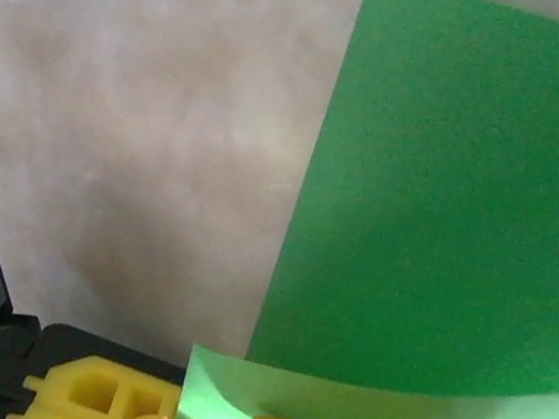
In this photo, of the point at (321, 403) and the table seen at (105, 44), the more distant one is the table seen at (105, 44).
The point at (371, 409) has a depth from the camera of 8.8 centimeters.
The image puts the point at (199, 306) at a depth of 14.3 centimeters.
Taking the point at (319, 56) as the reference, the point at (43, 341) is farther away by 2.3 centimeters.
Relative to the camera, the point at (47, 360) sits at a depth of 12.7 centimeters.
